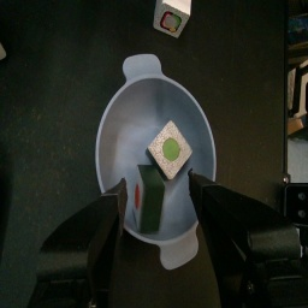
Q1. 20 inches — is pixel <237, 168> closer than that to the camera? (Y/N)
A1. Y

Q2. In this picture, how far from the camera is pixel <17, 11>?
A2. 8 inches

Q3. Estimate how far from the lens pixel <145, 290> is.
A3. 8 inches

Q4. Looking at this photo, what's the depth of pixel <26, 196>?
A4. 7 inches

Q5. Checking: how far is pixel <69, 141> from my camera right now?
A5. 8 inches

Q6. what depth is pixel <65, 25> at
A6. 8 inches

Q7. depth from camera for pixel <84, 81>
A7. 8 inches

